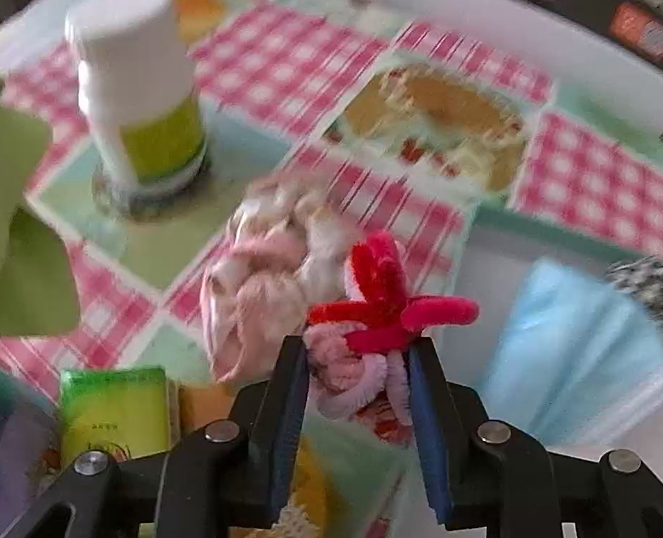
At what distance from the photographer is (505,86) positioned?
0.926 feet

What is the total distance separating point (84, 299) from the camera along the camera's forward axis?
7.38 inches

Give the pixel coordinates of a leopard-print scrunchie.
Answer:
(662, 302)

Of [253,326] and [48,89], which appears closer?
[253,326]

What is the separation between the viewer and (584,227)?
0.741ft

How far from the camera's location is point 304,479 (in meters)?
0.140

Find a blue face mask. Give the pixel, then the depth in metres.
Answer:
[573,359], 0.138 metres

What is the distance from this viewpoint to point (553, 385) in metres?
0.137

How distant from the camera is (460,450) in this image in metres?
0.076

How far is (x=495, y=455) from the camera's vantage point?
2.82 inches

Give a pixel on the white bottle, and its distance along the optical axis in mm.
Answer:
[138,88], 161 mm

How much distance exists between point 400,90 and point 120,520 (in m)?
0.278

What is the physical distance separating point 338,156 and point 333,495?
0.175m

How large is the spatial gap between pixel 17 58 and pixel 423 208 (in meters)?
0.357

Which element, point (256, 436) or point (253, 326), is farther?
point (253, 326)

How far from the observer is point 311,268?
6.93 inches

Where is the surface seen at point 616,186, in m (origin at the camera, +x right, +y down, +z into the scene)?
(0.189, -0.052, 0.244)

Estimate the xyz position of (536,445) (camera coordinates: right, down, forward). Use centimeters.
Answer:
(3.9, 3.5, 7.3)

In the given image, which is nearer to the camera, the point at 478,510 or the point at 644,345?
the point at 478,510
